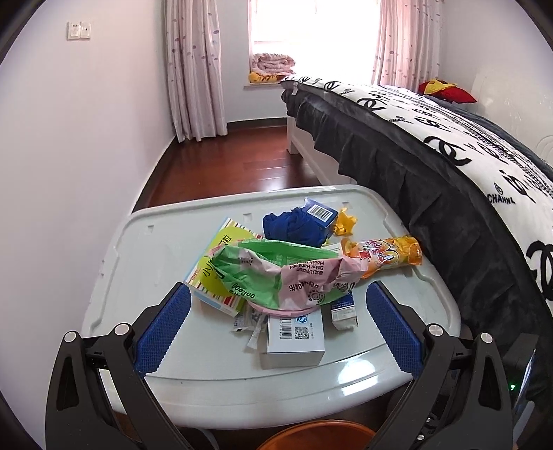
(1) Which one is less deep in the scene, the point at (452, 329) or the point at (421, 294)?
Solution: the point at (452, 329)
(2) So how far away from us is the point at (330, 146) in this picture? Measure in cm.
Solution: approx. 74.2 centimeters
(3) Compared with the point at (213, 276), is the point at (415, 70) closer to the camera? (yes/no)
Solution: no
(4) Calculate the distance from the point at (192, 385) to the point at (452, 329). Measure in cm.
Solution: approx. 39.2 centimeters
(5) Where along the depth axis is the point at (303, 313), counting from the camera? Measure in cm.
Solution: approx. 21.8 centimeters
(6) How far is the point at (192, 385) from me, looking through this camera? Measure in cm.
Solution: approx. 20.7 centimeters
